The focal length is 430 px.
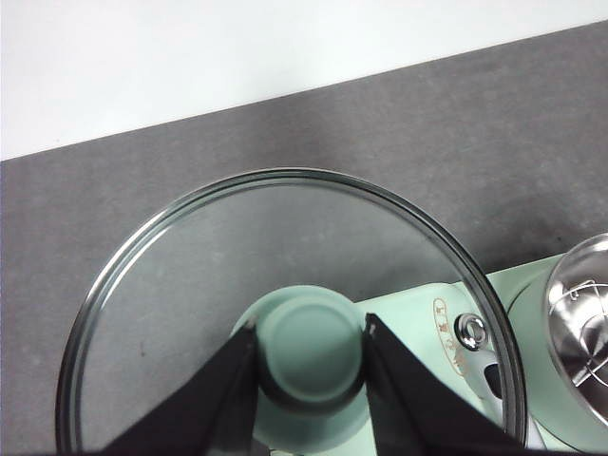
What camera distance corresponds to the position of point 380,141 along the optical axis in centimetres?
53.7

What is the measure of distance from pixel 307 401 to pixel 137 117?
0.527m

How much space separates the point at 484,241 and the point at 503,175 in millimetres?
92

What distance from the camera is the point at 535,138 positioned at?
1.737ft

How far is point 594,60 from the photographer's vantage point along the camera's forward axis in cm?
58.0

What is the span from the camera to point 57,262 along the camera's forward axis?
0.483 m

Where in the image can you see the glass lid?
(284, 282)

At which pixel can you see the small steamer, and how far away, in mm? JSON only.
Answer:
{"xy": [582, 323], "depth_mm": 335}

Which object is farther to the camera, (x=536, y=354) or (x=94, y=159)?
(x=94, y=159)

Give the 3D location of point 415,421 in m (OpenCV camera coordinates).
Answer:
(0.018, 0.033, 0.075)

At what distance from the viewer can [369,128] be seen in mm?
545

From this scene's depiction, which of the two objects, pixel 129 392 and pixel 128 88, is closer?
pixel 129 392

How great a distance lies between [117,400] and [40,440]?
2.98 inches

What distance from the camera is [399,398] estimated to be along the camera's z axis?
0.083 m

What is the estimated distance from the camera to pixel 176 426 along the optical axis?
7.3cm

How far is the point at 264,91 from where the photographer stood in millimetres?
565

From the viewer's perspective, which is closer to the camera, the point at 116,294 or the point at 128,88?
the point at 116,294

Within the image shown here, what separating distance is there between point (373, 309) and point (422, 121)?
304 millimetres

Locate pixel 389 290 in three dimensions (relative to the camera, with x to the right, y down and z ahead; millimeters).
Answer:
(78, 62, 433)
